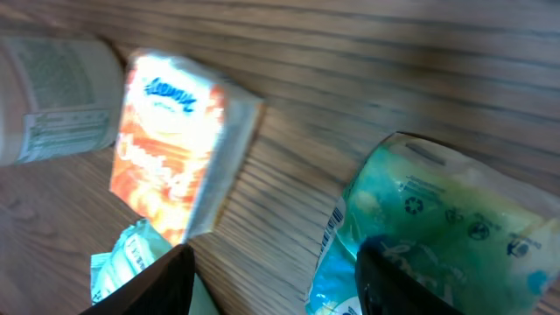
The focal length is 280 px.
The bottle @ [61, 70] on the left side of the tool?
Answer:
Yep.
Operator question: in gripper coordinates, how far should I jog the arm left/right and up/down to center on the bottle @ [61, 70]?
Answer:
Left: 9.6 centimeters, then up: 5.4 centimeters.
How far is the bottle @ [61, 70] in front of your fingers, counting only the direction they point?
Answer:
Approx. 5.7 centimeters.
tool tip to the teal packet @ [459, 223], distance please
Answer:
Approx. 5.6 centimeters.
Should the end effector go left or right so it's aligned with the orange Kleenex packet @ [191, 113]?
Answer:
Left.
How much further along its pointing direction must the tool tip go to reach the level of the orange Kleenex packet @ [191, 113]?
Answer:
Approx. 3.0 centimeters.
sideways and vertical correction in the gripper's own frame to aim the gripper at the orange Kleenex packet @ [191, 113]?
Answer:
Left: 3.2 centimeters, then up: 4.2 centimeters.
